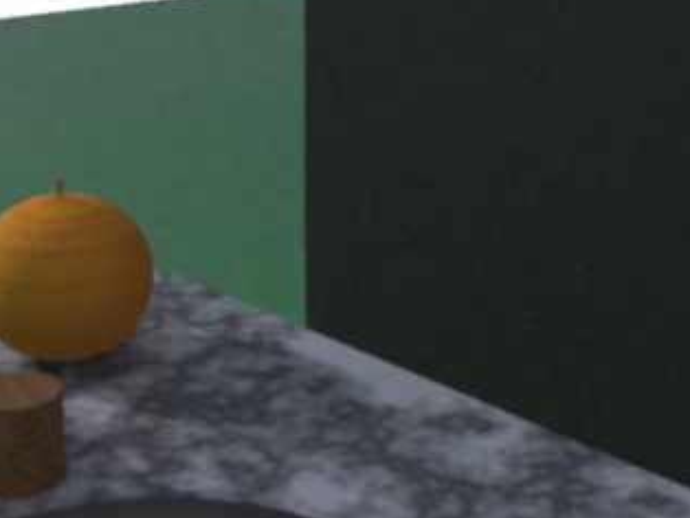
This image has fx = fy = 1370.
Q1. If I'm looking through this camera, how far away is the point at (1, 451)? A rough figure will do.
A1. Maybe 52 cm.

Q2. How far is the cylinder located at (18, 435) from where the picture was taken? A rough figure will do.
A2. I'd estimate 52 cm.

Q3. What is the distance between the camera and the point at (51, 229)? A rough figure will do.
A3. 61 cm from the camera.

